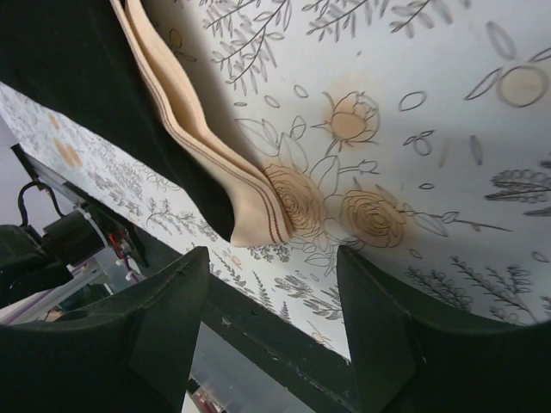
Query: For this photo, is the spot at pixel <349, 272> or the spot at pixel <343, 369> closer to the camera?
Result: The spot at pixel <349, 272>.
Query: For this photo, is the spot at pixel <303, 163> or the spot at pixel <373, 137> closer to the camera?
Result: The spot at pixel <373, 137>.
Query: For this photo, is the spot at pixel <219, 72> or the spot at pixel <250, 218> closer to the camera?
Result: The spot at pixel <219, 72>.
